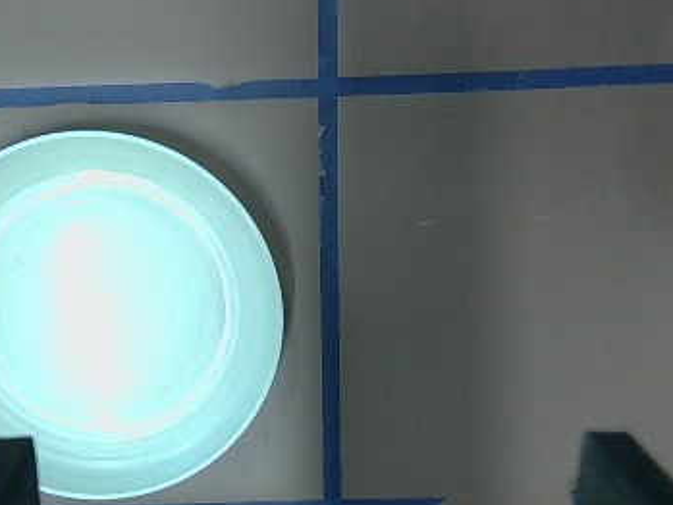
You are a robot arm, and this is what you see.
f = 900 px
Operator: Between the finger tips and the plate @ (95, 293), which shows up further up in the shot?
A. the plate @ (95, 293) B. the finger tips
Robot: A
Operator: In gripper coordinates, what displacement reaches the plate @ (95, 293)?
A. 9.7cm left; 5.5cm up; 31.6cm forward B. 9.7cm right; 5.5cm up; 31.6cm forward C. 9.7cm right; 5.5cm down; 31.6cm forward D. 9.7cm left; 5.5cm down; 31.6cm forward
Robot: D
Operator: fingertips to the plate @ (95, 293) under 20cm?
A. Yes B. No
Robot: B
